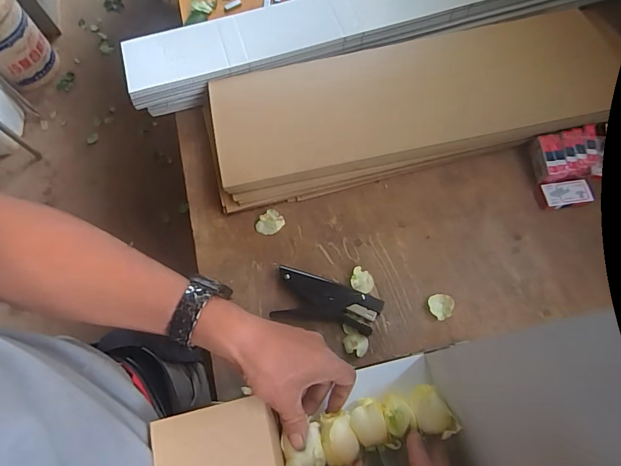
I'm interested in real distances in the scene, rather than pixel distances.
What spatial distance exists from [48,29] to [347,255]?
185.9 cm

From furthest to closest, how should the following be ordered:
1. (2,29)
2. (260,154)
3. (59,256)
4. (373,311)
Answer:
(2,29)
(260,154)
(373,311)
(59,256)

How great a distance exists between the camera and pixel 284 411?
13.75 inches

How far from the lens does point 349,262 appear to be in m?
0.572

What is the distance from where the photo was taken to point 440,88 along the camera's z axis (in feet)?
1.984

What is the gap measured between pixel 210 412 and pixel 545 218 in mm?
537

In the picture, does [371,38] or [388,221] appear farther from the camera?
[371,38]

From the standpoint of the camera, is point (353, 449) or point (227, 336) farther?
point (353, 449)

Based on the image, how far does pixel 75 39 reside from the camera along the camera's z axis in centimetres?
171.8

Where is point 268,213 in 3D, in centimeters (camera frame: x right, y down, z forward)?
(-6.6, -3.1, 60.3)

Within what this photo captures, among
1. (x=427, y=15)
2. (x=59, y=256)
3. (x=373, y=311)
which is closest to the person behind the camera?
(x=59, y=256)

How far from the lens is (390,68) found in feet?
2.088

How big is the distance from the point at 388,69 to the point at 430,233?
0.279m

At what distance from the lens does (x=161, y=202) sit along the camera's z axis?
1.478m

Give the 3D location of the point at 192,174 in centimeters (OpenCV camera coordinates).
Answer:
(-19.5, -9.6, 63.9)

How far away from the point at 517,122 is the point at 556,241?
0.186 meters

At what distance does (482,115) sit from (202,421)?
0.551 meters

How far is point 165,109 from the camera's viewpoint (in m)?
0.668

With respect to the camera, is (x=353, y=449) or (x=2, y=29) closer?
(x=353, y=449)

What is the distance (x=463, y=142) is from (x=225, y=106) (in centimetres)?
37.4

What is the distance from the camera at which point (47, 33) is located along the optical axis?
1681mm

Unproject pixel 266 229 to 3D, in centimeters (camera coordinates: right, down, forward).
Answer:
(-6.8, -0.5, 59.4)

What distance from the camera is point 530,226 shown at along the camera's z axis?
580 millimetres
